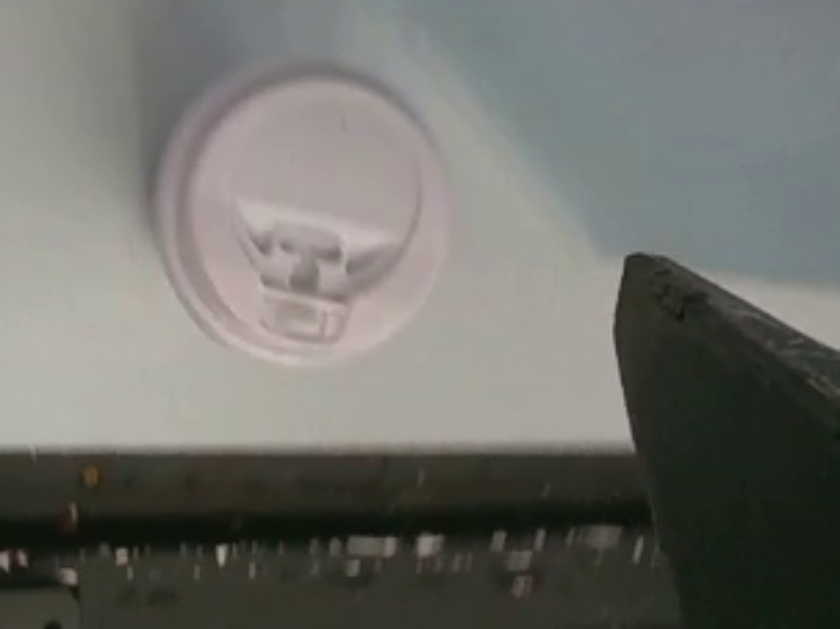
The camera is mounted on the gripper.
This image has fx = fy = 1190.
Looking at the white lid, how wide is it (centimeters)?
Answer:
8.6 cm
